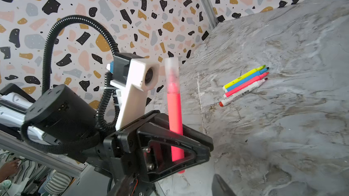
The TCP must translate sideways to align with the pink-red pen at (176, 117), by 8mm to the right.
The tool-frame vertical offset from the gripper line to the pink-red pen at (176, 117) comes out to 5mm up.
To be level with the pink-red pen at (176, 117), the gripper must still advance 68mm.
